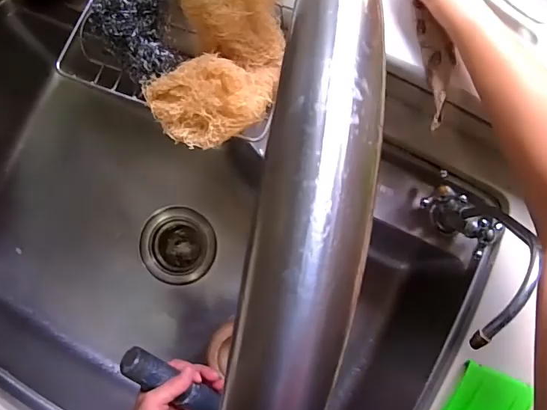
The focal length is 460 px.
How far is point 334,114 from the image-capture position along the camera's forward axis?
0.093 m

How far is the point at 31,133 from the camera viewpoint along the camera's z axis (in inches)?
26.10

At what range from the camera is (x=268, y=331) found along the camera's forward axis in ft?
0.294

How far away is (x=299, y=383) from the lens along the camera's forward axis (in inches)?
3.66

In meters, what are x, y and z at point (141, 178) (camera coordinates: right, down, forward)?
(-0.196, -0.039, 0.666)

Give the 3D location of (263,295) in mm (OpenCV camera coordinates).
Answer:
(-2, 18, 89)

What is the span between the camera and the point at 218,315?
0.647 meters

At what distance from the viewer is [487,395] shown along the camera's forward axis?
1.335 ft

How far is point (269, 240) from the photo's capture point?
0.291ft

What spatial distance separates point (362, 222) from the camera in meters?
0.092

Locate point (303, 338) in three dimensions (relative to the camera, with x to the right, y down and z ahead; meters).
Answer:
(0.006, 0.027, 0.090)

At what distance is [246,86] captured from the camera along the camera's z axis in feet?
0.957
